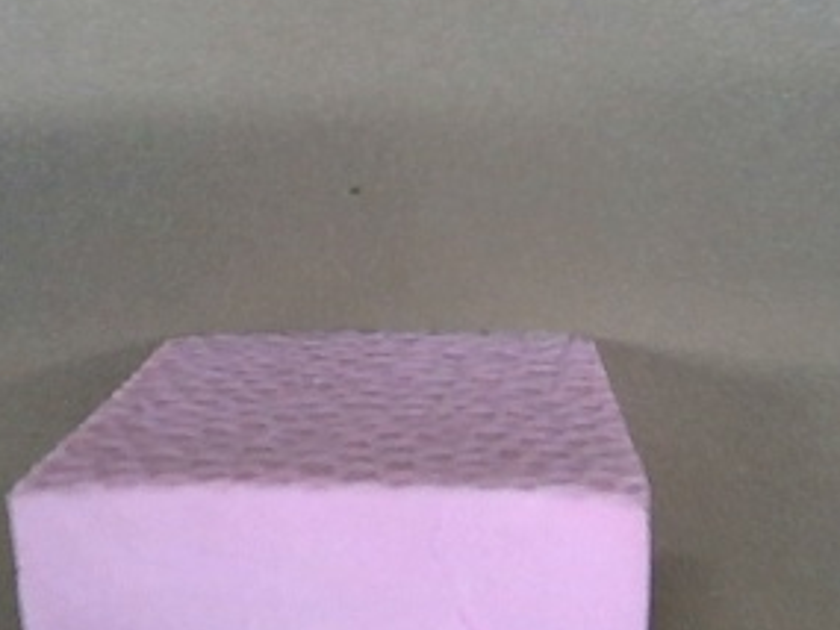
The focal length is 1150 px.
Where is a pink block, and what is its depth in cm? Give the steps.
Location: (328, 534)
Opposite edges: (13, 535), (646, 535)
Size in pixels = 646 - 13 = 633 px
Actual size ≈ 5.7 cm
Distance from the camera = focal length * actual size / size in pixels = 1150 * 5.7 / 633 = 10.4 cm
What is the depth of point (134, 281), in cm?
16.4
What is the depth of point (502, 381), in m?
0.14
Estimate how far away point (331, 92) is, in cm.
15.9
